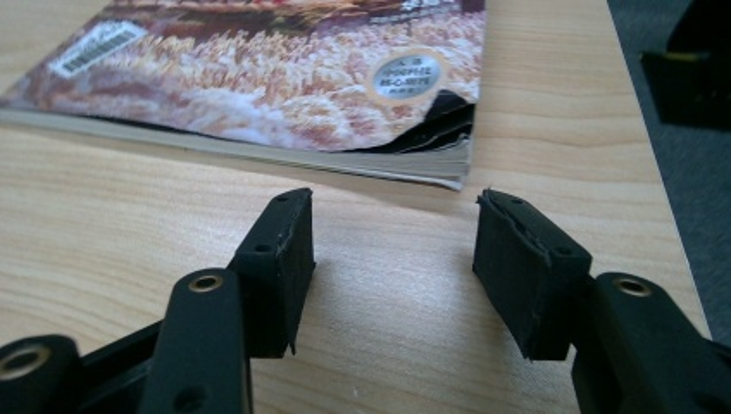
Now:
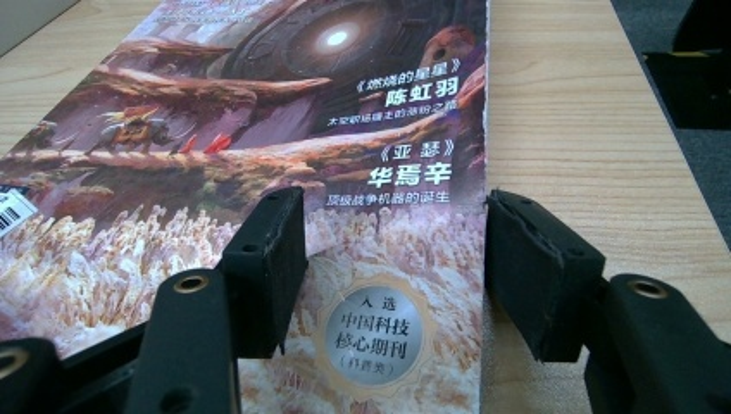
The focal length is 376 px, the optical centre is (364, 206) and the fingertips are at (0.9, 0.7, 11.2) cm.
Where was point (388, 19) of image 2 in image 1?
out of view
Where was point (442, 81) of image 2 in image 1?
out of view
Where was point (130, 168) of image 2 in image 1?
[214, 12]
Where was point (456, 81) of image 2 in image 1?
out of view
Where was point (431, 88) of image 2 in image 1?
out of view
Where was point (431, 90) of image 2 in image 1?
out of view
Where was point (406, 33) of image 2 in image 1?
out of view
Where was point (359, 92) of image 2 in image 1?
out of view
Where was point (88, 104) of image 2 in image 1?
out of view
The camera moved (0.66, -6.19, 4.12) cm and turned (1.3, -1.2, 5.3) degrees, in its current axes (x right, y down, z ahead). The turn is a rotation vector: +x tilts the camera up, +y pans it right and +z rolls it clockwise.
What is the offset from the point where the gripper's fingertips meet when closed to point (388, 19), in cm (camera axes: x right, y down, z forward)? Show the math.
Same point in image 1: out of view, so can't triangulate
Depth ≈ 15.7 cm
Right of the camera = (x − centre x) × depth / focal length = (388 − 364) × 15.7 / 376 = 1.0 cm
Down from the camera = (y − centre y) × depth / focal length = (19 − 206) × 15.7 / 376 = -7.8 cm
Offset = (right, down, depth) − fingertips = (1.0, -7.8, 15.7) − (0.9, 0.7, 11.2) = (0.1, -8.5, 4.5) cm
Between the fingers? no
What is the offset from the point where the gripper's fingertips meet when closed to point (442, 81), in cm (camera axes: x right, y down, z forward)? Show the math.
Same point in image 1: out of view, so can't triangulate
Depth ≈ 11.3 cm
Right of the camera = (x − centre x) × depth / focal length = (442 − 364) × 11.3 / 376 = 2.3 cm
Down from the camera = (y − centre y) × depth / focal length = (81 − 206) × 11.3 / 376 = -3.8 cm
Offset = (right, down, depth) − fingertips = (2.3, -3.8, 11.3) − (0.9, 0.7, 11.2) = (1.4, -4.5, 0.1) cm
Between the fingers? no
